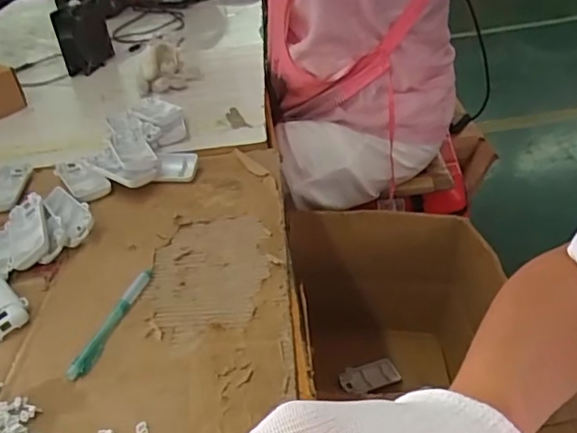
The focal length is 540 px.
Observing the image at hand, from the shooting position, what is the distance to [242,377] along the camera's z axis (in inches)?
16.42

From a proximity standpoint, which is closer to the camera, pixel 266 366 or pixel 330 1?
pixel 266 366

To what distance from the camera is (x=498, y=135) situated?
1.895 meters

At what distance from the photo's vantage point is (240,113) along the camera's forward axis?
30.14 inches

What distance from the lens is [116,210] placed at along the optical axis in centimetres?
61.1

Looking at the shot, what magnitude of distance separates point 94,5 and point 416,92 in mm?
603

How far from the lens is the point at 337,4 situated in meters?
0.748

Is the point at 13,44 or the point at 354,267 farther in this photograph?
the point at 13,44

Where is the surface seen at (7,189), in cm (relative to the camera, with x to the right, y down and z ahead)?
(-34.8, -3.3, 65.7)

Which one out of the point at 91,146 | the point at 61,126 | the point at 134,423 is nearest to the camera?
the point at 134,423

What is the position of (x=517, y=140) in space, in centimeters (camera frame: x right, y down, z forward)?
(77.3, -25.7, 186.7)

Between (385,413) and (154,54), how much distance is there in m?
0.791

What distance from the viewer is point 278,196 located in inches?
24.29

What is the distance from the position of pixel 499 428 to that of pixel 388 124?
0.693 m

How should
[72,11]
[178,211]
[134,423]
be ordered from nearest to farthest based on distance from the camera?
[134,423] → [178,211] → [72,11]

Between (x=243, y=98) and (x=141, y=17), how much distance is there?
519 millimetres

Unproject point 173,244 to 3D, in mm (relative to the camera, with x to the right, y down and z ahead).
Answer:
(-119, 29, 558)

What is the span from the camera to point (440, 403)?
0.680ft

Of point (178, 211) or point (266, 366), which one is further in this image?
point (178, 211)

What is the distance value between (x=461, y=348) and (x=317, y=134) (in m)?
0.437

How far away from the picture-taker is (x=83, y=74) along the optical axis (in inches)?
38.00

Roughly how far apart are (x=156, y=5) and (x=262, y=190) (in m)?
0.813

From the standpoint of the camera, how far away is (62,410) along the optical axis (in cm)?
39.9
